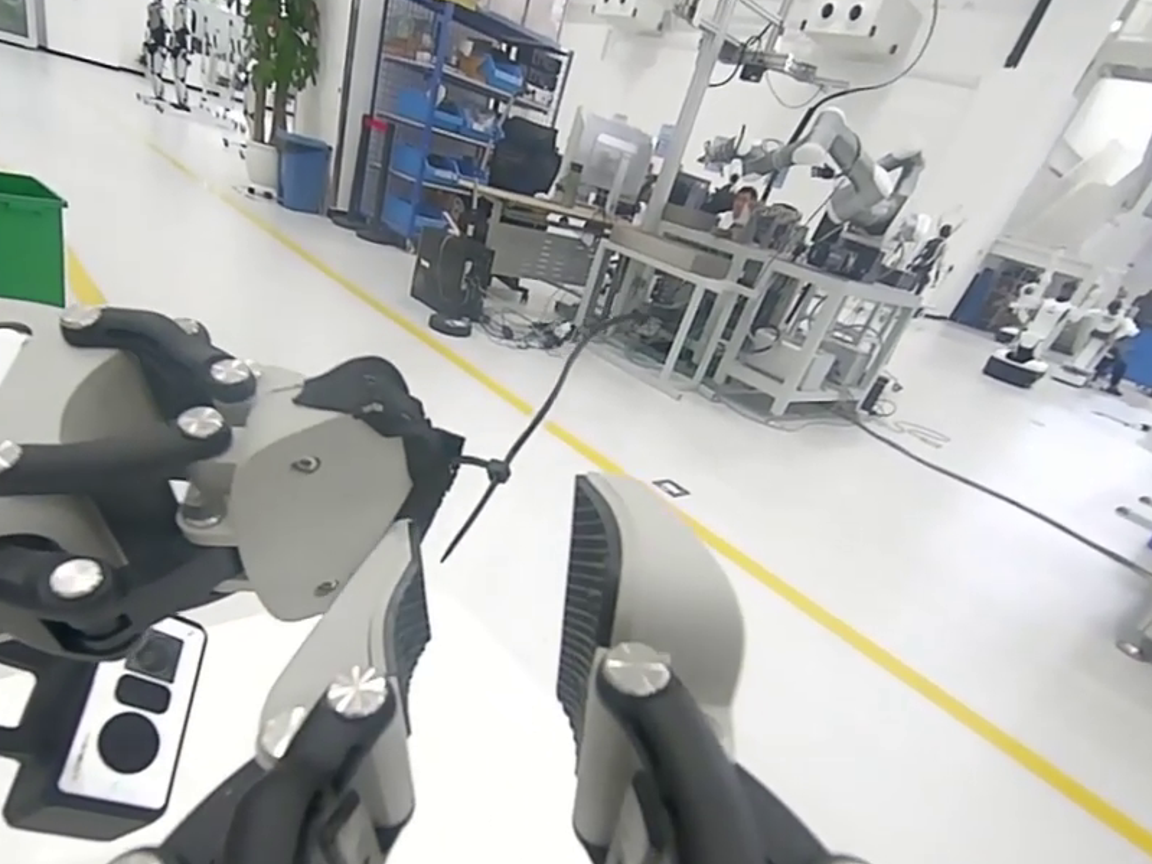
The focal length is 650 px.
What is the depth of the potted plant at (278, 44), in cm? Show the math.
Actual span ~ 50.4 cm
Edges: (247, 46), (318, 43)
Apparent span = sqrt((318 - 247)**2 + (46 - 43)**2) = 71 px
Depth = focal length * actual span / apparent span = 650 * 50.4 / 71 = 461.4 cm
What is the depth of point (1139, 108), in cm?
499.5
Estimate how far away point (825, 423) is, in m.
3.849
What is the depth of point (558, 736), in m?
0.452
